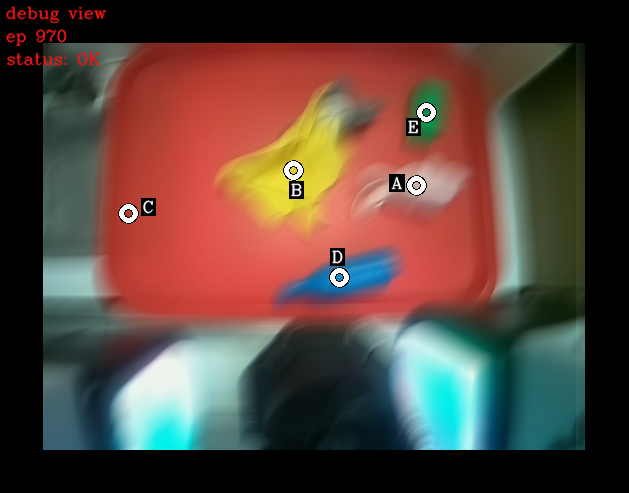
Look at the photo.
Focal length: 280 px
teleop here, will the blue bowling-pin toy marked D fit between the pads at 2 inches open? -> yes
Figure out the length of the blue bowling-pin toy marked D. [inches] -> about 4.3 inches
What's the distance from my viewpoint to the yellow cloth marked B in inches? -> about 10.7 inches
